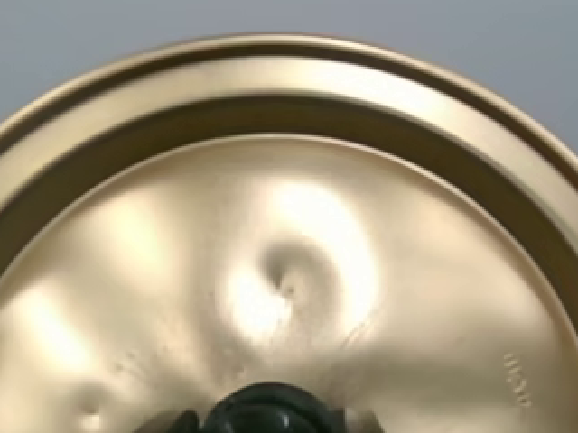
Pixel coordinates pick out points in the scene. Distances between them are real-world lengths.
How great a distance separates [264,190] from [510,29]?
0.680 feet

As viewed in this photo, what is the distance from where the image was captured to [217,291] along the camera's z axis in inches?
5.91

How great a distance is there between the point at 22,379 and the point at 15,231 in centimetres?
3.2

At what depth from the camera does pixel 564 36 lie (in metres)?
0.322

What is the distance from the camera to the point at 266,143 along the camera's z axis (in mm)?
160

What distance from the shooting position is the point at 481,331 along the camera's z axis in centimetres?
14.6

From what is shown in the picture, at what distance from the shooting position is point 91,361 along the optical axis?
5.86 inches

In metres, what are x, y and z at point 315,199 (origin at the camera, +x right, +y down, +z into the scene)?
(0.006, -0.004, 0.155)

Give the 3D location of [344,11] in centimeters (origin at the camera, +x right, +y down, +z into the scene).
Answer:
(2.4, -8.7, 30.3)

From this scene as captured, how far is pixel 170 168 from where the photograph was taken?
160 millimetres

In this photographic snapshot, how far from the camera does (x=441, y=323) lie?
0.482 ft

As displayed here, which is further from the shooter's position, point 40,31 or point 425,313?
point 40,31

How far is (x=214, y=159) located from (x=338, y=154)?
2.8 centimetres

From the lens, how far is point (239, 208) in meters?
0.155

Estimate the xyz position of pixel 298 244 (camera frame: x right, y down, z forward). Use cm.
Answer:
(0.2, 0.6, 15.2)

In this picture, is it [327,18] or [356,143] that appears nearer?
[356,143]

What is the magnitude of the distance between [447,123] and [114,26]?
7.55 inches

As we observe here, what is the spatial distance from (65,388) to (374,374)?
65 millimetres

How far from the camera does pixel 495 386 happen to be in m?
0.143

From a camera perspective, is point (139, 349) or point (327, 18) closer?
point (139, 349)

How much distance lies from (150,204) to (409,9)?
0.627ft
